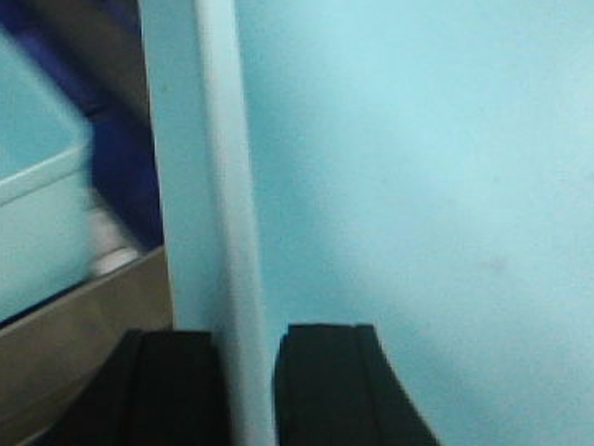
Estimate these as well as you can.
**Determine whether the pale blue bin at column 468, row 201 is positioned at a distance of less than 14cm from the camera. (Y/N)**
N

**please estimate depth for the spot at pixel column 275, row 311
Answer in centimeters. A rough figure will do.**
I'd say 20cm.

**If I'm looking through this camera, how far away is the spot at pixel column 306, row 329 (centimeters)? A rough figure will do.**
About 10cm from the camera.

